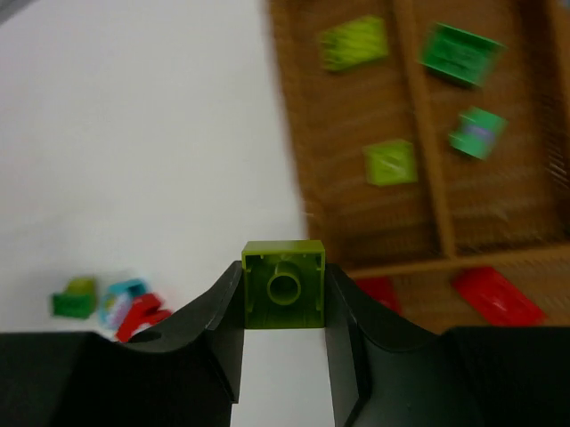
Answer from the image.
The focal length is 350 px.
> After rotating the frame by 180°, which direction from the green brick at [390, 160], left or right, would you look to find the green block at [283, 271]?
Right
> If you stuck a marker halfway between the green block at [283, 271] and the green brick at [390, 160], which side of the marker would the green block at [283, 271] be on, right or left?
Left
